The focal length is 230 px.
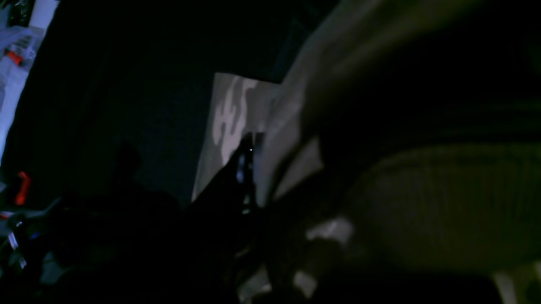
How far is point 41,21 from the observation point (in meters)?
0.500

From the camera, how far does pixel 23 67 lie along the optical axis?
1.610 feet
